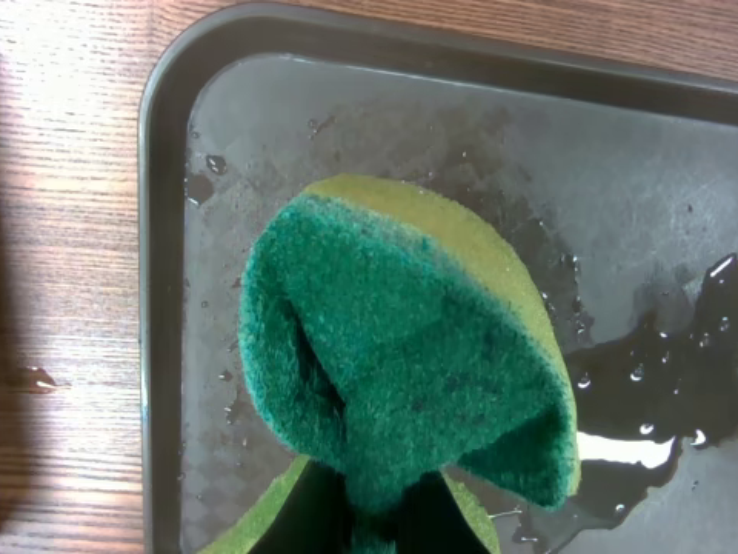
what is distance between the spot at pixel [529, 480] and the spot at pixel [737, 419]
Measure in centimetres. Around 25.0 cm, point to point.
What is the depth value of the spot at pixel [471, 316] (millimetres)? Roughly 74 mm from the viewpoint.
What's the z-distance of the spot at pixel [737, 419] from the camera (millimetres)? 263 mm from the camera.
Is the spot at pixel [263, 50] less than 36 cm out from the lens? Yes
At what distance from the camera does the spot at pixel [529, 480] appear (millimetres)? Close to 85 mm.
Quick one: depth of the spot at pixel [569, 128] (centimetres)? Somewhere near 20.5 cm.
